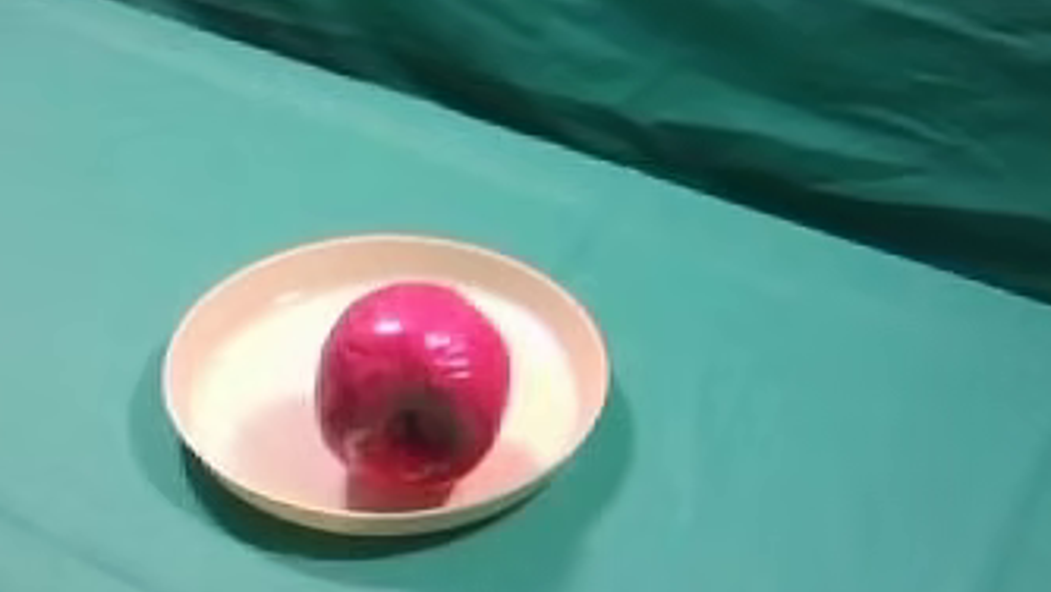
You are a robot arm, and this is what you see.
Query: Gust hitting the plate seen at column 240, row 351 on its outward-facing side: would it move left or right in the photo?
(A) right
(B) left
Result: (A)
Query: With pixel x increasing to the right, is the plate seen at column 240, row 351's x-coordinate minus the image centre's x negative or positive?
(A) positive
(B) negative
Result: (B)
